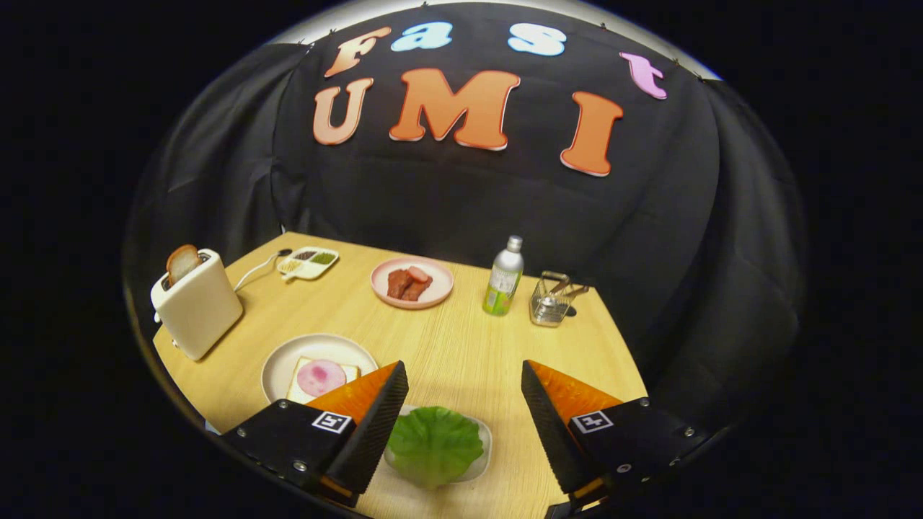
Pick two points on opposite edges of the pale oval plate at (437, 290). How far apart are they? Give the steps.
Actual size ≈ 20.2 cm
Edge pixels: (371, 282), (453, 282)
Apparent size = 453 − 371 = 82 px
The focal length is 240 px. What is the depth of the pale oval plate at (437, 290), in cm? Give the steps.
Depth = focal length × actual size ÷ apparent size = 240 × 20.2 ÷ 82 = 59.1 cm
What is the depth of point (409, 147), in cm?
62.5
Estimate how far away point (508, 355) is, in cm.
40.1
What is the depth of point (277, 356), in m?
0.267
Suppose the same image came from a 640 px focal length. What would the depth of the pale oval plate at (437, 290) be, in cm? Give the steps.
Depth = focal length × actual size ÷ apparent size = 640 × 20.2 ÷ 82 = 157.7 cm
